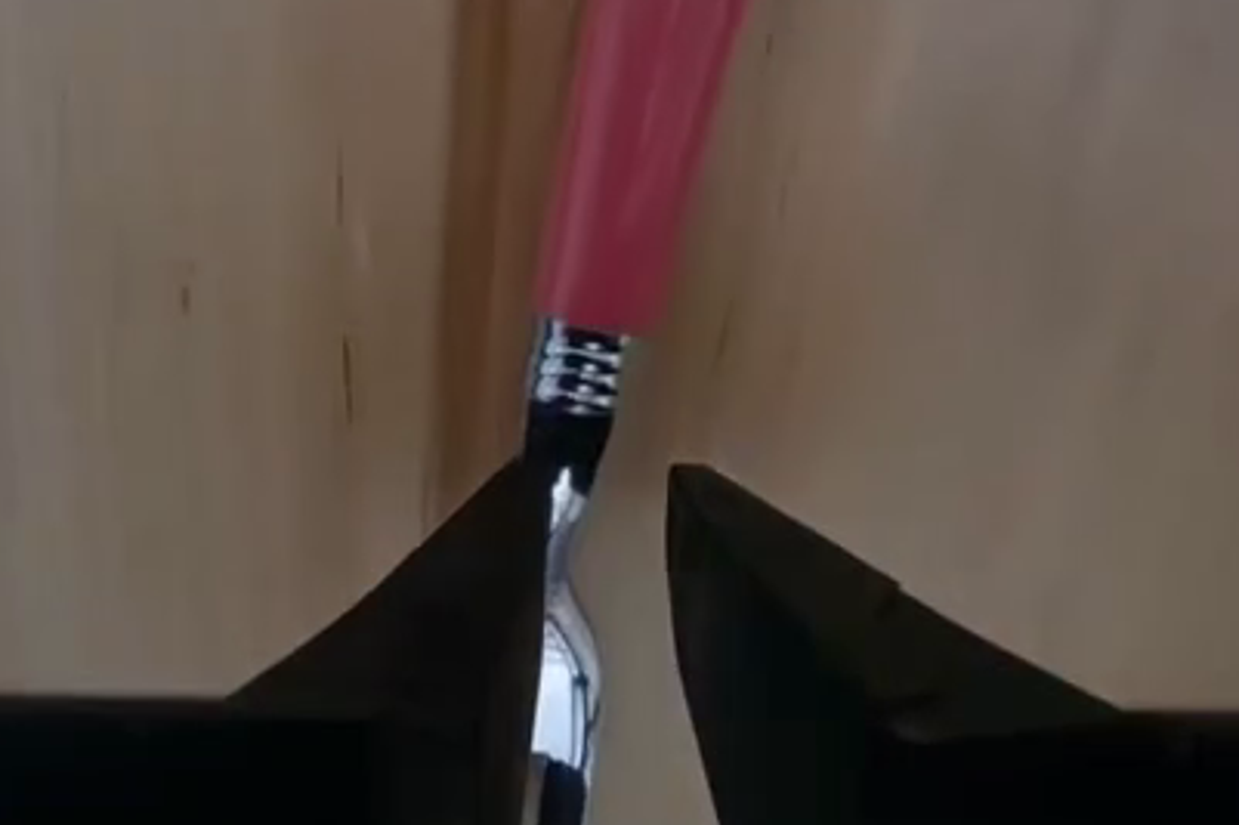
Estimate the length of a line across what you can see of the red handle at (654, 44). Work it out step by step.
True size ≈ 1.4 cm
Edge pixels: (586, 25), (723, 63)
Size in pixels = √((723 - 586)² + (63 - 25)²) = 142 px
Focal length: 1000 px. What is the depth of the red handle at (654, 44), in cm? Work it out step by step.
Depth = focal length × true size / size in pixels = 1000 × 1.4 / 142 = 9.9 cm
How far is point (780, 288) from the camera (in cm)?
10.7
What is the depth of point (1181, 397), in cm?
11.6
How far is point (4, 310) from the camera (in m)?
0.102
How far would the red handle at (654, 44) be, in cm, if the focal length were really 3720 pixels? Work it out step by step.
Depth = focal length × true size / size in pixels = 3720 × 1.4 / 142 = 36.7 cm
